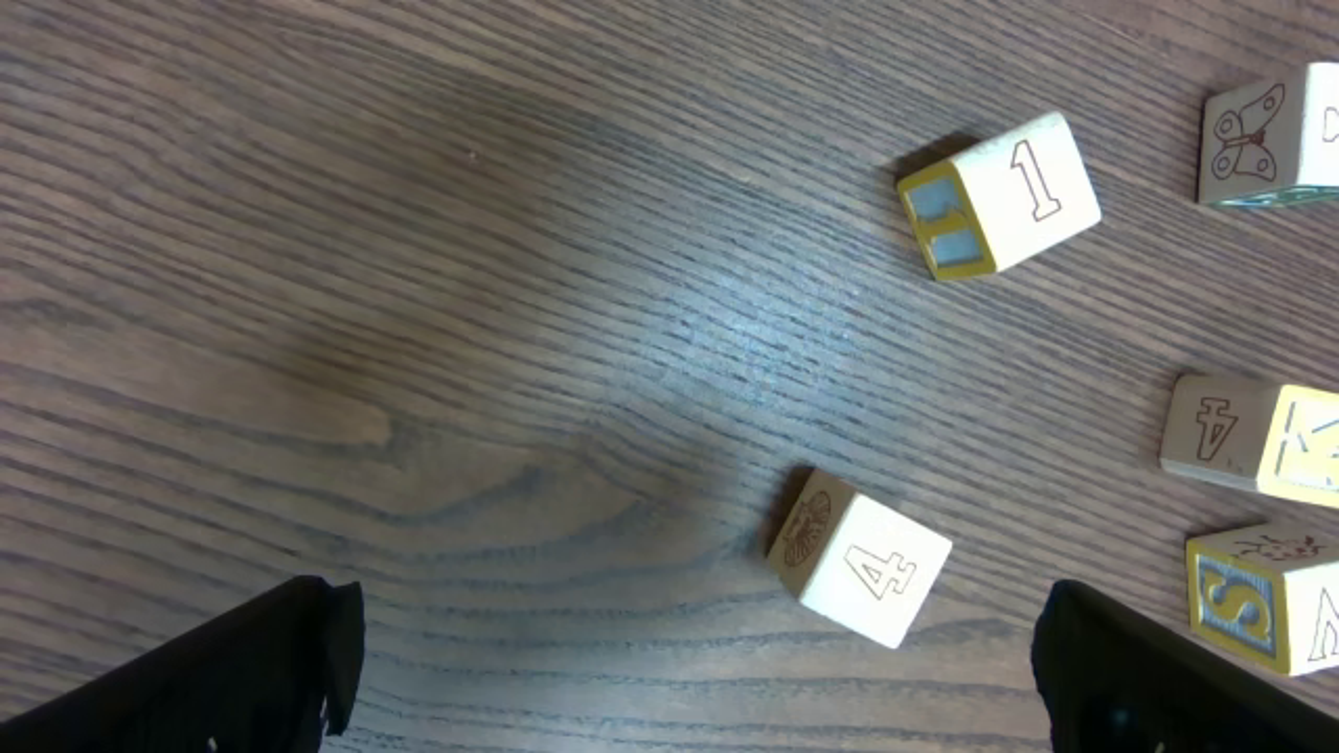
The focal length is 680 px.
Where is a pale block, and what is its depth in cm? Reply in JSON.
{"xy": [858, 557], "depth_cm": 16.2}
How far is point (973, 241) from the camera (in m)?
0.17
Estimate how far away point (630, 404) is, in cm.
18.2
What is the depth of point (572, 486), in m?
0.18
